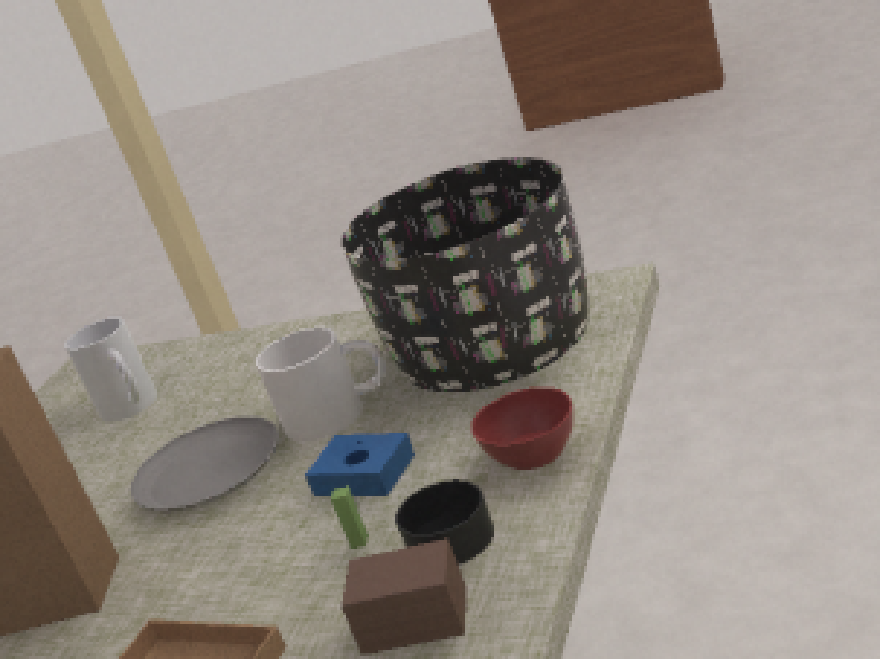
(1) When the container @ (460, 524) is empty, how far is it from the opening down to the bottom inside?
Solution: Approx. 1.1 inches.
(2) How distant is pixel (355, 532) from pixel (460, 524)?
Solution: Approx. 4.1 inches.
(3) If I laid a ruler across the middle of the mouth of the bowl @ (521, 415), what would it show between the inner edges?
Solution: Approx. 3.2 inches.
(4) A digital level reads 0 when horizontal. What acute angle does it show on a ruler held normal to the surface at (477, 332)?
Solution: Approx. 5°.
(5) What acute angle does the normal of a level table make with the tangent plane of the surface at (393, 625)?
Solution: Approx. 0°.
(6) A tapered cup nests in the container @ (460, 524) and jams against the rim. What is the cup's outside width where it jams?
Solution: Approx. 2.6 inches.
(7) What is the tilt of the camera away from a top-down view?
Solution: Approx. 66°.
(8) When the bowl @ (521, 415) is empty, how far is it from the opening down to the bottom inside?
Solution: Approx. 1.3 inches.
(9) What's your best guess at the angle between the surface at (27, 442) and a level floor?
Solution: Approx. 90°.
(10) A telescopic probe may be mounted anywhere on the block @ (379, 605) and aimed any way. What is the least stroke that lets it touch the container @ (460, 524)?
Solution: Approx. 1.1 inches.
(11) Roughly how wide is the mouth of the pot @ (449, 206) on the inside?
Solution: Approx. 8.5 inches.
